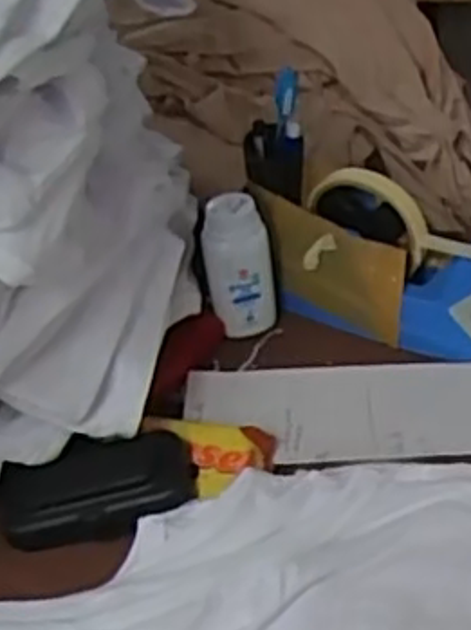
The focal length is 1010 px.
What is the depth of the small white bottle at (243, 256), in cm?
68.6
